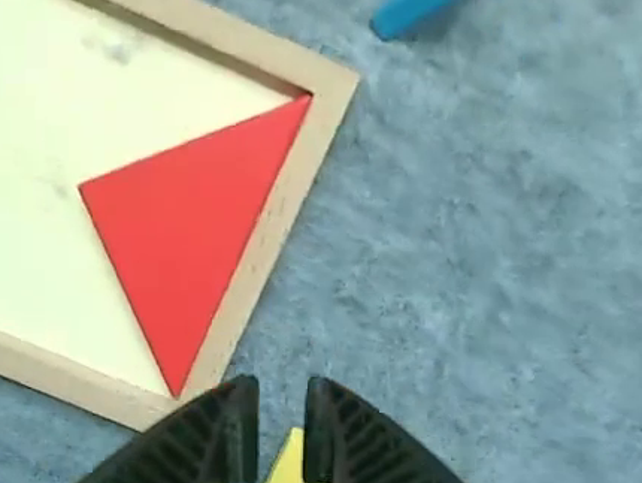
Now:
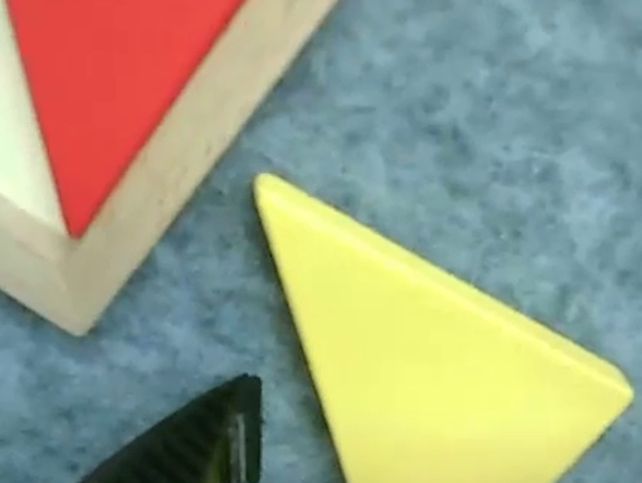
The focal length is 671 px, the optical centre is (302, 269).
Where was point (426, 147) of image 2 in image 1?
[339, 309]
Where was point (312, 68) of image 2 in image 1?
[273, 286]
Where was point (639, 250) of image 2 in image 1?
[469, 333]
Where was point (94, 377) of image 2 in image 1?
hidden
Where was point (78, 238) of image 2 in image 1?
[177, 398]
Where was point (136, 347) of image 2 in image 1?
hidden
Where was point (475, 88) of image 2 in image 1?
[355, 276]
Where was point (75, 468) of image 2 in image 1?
out of view
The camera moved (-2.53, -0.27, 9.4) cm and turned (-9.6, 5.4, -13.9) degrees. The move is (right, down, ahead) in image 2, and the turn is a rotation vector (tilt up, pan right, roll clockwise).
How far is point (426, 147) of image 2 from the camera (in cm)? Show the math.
Match in image 1: (339, 309)
Lens distortion: small
With the camera's turn undone = (339, 309) rotated by (9.6, -5.4, 13.9) degrees = (279, 197)
Shift in x = 279 - 426 = -147 px
Pixels from centre = 279 - 302 = -23 px
Depth = (focal length * move right - pixels from centre * move ahead) / shift = (671 * (-2.53) - (-23) * 9.4) / (-147) = (-1697.63 - (-216.2)) / (-147) = -1481.43 / (-147) = 10.1 cm
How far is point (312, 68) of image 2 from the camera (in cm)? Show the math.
Match in image 1: (273, 286)
Lens distortion: small
With the camera's turn undone = (273, 286) rotated by (9.6, -5.4, 13.9) degrees = (219, 158)
Shift in x = 219 - 312 = -93 px
Pixels from centre = 219 - 302 = -83 px
Depth = (focal length * move right - pixels from centre * move ahead) / shift = (671 * (-2.53) - (-83) * 9.4) / (-93) = (-1697.63 - (-780.2)) / (-93) = -917.43 / (-93) = 9.9 cm
